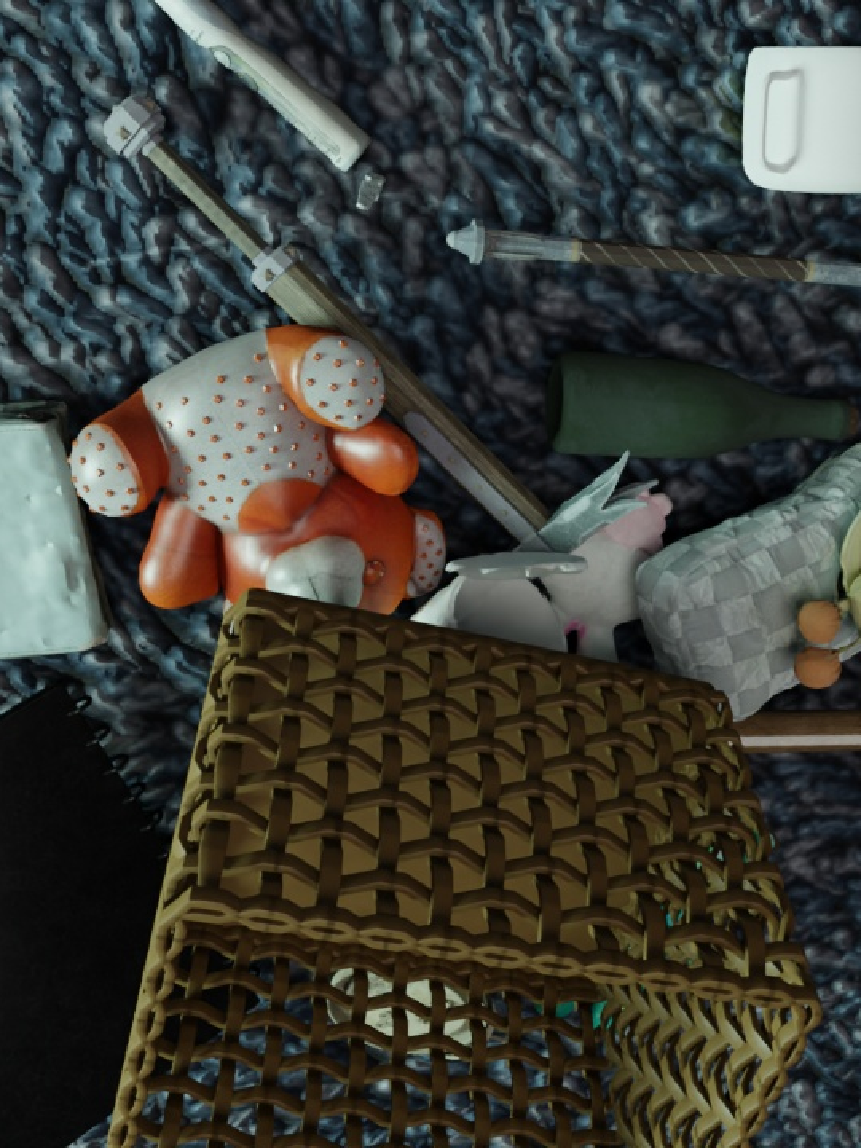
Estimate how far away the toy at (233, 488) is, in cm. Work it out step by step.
Edges: (68, 464), (419, 464)
Actual size ≈ 17.9 cm
Apparent size = 419 - 68 = 351 px
Focal length ≈ 1460 px
Distance from the camera = focal length * actual size / apparent size = 1460 * 17.9 / 351 = 74.5 cm
